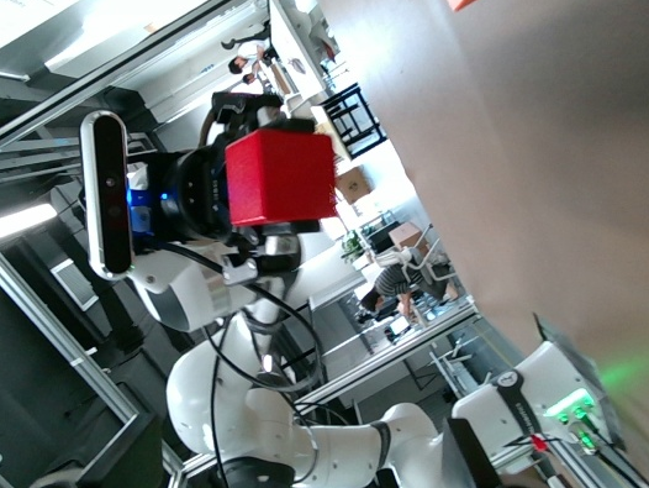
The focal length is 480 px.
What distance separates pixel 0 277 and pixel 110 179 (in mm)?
1244

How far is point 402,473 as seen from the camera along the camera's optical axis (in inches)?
34.97

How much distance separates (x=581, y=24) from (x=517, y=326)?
0.830 m

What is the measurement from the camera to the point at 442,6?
1.943 feet

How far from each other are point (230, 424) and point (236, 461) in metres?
0.078

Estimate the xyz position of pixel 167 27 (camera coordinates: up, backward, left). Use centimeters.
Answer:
(55.3, -124.0, 40.2)

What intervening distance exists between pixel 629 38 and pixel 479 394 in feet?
2.227

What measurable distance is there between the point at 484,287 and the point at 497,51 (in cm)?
78.9

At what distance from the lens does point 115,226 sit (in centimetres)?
32.6

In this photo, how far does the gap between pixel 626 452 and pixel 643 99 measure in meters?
0.725

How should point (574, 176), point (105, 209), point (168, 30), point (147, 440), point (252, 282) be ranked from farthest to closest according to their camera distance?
1. point (168, 30)
2. point (574, 176)
3. point (252, 282)
4. point (105, 209)
5. point (147, 440)

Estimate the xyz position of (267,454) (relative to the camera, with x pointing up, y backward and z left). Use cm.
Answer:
(-33.0, -74.4, 9.0)

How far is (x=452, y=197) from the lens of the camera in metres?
1.029

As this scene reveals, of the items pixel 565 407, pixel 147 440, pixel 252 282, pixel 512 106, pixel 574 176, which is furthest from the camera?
pixel 565 407

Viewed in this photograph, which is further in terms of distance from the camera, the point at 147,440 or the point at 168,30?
the point at 168,30

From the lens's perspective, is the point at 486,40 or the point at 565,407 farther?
the point at 565,407

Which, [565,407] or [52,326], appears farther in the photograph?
[52,326]

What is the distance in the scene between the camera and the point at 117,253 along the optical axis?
33.2 cm

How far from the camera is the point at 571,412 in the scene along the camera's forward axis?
807 millimetres

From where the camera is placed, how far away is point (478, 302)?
137.6cm

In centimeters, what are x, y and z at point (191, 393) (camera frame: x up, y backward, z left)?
(-21.0, -66.9, 18.5)

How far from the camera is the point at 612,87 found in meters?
0.376

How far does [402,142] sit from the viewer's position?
1209 millimetres
